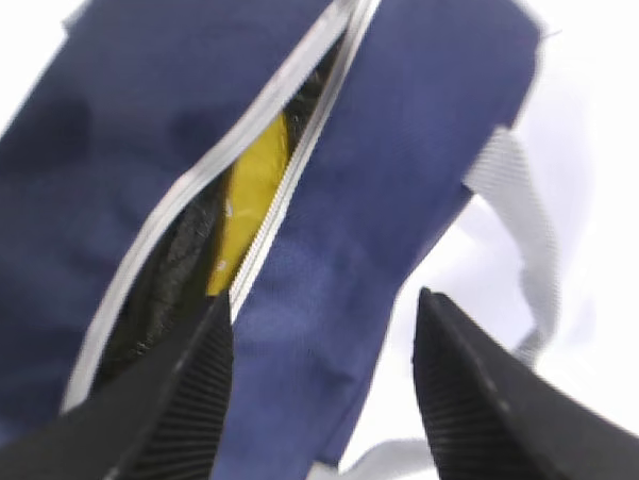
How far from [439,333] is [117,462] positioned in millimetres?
60

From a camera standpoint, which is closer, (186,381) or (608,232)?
(186,381)

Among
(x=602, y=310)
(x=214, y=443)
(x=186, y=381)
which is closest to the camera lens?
(x=186, y=381)

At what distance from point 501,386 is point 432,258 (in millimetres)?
278

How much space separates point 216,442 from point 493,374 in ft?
0.191

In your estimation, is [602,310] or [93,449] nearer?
[93,449]

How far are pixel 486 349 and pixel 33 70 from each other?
0.402m

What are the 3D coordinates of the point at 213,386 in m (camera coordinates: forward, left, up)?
(0.104, 0.021, -0.029)

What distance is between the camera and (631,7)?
34.5 cm

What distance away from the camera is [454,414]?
9.5 cm

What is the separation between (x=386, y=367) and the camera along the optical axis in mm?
356

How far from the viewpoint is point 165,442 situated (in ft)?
0.249

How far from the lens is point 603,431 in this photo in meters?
0.069

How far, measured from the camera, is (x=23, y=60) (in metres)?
0.384

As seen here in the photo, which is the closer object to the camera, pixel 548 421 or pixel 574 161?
pixel 548 421

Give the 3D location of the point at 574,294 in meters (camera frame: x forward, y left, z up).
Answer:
(0.346, -0.169, -0.036)

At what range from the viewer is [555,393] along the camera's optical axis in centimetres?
8.0

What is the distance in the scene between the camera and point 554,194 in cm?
34.8

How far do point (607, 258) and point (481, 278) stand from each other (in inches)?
3.26

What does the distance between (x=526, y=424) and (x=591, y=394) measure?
12.62 inches

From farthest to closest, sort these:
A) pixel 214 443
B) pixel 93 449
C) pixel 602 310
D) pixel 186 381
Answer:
pixel 602 310
pixel 214 443
pixel 186 381
pixel 93 449

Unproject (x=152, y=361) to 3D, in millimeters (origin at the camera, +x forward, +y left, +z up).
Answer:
(89, 28, -20)

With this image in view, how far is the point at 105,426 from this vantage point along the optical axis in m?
0.071
